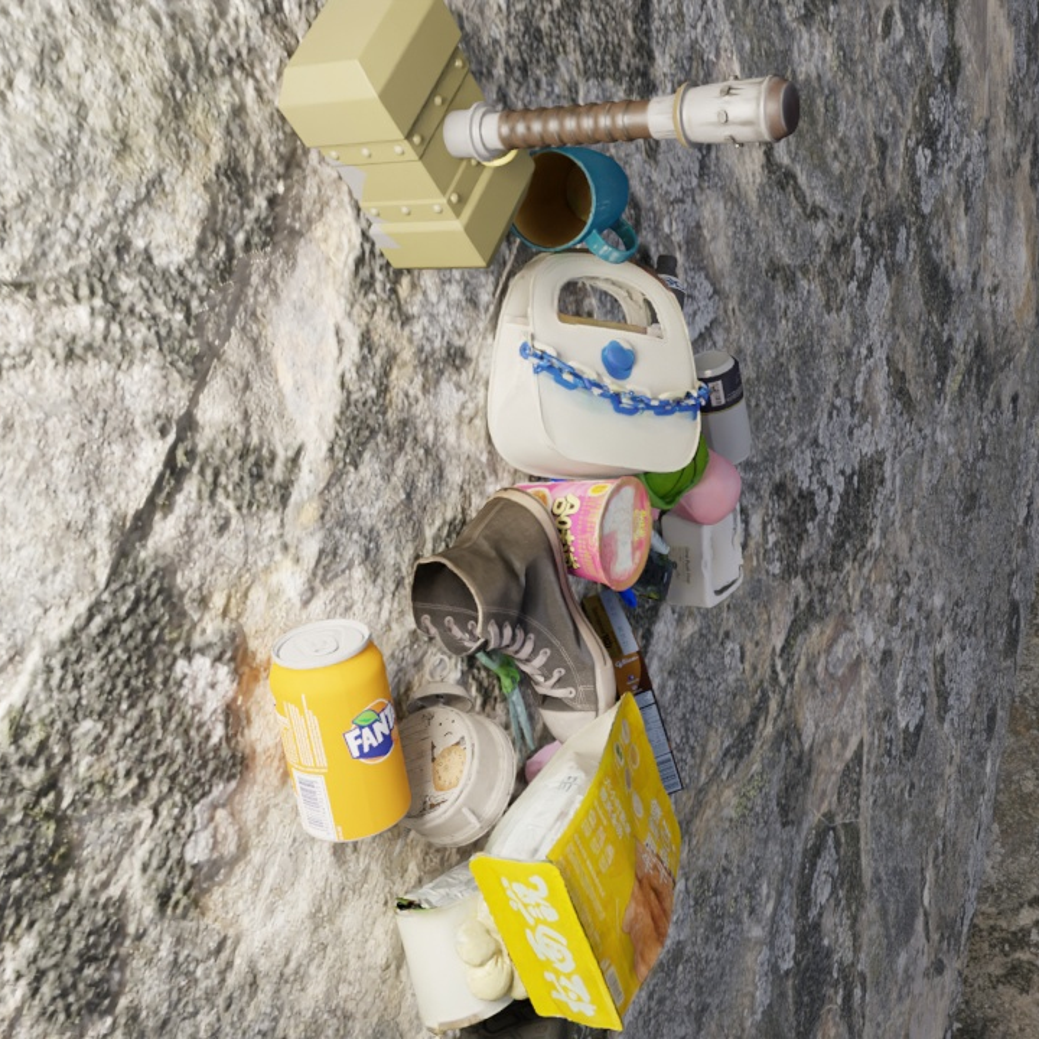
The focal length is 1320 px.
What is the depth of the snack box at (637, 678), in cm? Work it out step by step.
Edge pixels: (597, 591), (680, 790)
Real size across the line of sight ≈ 21.0 cm
Apparent size = sqrt((680 - 597)^2 + (790 - 591)^2) = 216 px
Depth = focal length * real size / apparent size = 1320 * 21.0 / 216 = 128.3 cm
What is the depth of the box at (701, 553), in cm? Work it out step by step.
Edge pixels: (676, 511), (676, 606)
Real size across the line of sight ≈ 10.2 cm
Apparent size = 606 - 511 = 95 px
Depth = focal length * real size / apparent size = 1320 * 10.2 / 95 = 141.7 cm
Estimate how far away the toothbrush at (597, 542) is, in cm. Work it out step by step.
Edge pixels: (618, 479), (618, 592)
Real size across the line of sight ≈ 10.7 cm
Apparent size = 592 - 479 = 113 px
Depth = focal length * real size / apparent size = 1320 * 10.7 / 113 = 125.0 cm
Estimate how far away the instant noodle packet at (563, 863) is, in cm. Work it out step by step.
Edge pixels: (620, 699), (620, 1029)
Real size across the line of sight ≈ 26.3 cm
Apparent size = 1029 - 699 = 330 px
Depth = focal length * real size / apparent size = 1320 * 26.3 / 330 = 105.2 cm
